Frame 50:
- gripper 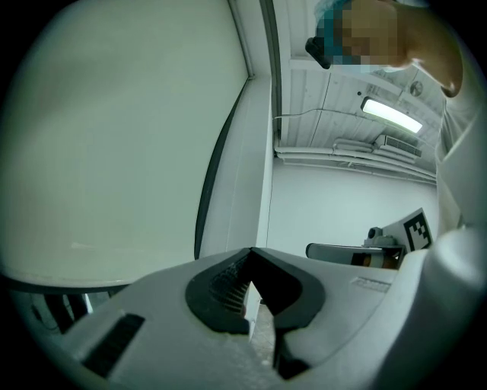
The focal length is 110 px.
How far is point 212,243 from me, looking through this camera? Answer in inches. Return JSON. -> {"answer_in": 17.1}
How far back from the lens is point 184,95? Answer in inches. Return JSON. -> {"answer_in": 11.1}
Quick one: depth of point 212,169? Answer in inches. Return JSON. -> {"answer_in": 19.9}
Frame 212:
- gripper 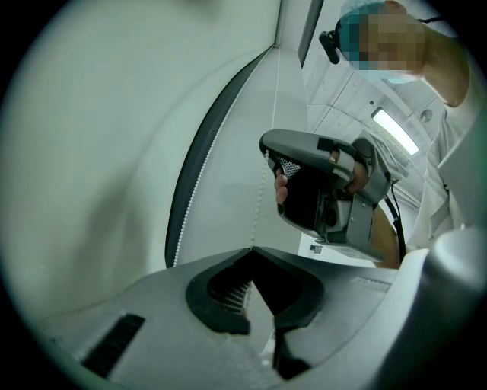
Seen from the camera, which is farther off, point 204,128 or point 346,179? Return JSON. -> {"answer": "point 204,128"}
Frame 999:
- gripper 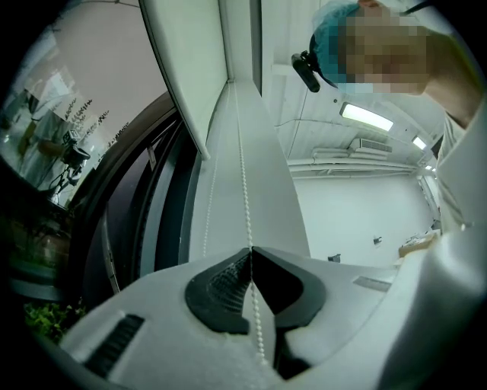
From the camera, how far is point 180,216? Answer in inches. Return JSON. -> {"answer_in": 7.7}
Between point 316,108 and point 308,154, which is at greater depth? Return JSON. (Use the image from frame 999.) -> {"answer": "point 308,154"}
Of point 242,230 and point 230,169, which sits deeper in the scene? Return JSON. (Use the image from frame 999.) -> {"answer": "point 230,169"}
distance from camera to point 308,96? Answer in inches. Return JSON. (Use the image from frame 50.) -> {"answer_in": 42.8}
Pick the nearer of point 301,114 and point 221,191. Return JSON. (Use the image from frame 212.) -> {"answer": "point 221,191"}
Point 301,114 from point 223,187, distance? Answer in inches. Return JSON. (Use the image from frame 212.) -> {"answer_in": 12.2}
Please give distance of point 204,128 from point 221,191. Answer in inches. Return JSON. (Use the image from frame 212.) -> {"answer_in": 5.6}
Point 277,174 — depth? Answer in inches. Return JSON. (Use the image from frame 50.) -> {"answer_in": 78.3}
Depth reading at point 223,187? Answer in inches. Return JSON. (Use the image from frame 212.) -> {"answer_in": 9.0}
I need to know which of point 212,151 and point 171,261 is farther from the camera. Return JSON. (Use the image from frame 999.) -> {"answer": "point 212,151"}
